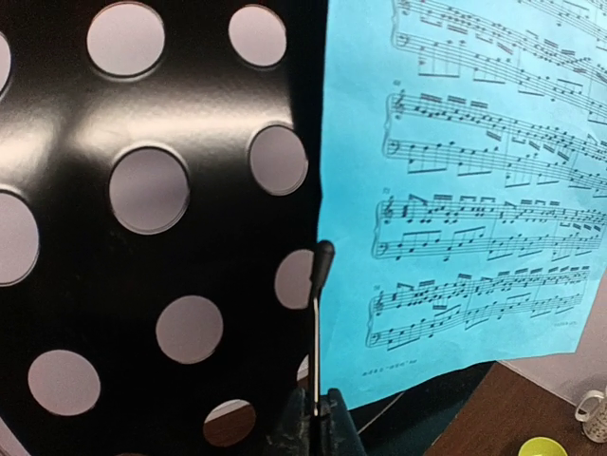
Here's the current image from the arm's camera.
Question: How far apart are point (392, 107) and point (96, 256) in real space, point to point?
Answer: Roughly 0.100 metres in a straight line.

Question: Is point (183, 174) farther from the camera than point (250, 314)? True or false?
Answer: False

Question: what depth is point (96, 256) at
Answer: Roughly 0.069 metres from the viewpoint.

Question: need distance point (253, 131) to point (250, 314)
Answer: Estimated: 0.057 metres.

Question: Along the viewing direction, how far away is point (273, 151)?
Answer: Roughly 0.095 metres.

Question: How much extra depth does point (253, 131) have over point (64, 269)?
Answer: Point (253, 131) is 0.026 metres farther back.

Question: Find the distance between point (64, 269) and point (273, 151).
Answer: It's about 0.069 metres.

Question: Find the distance between point (392, 107) and the camera.
Answer: Depth: 0.099 metres.

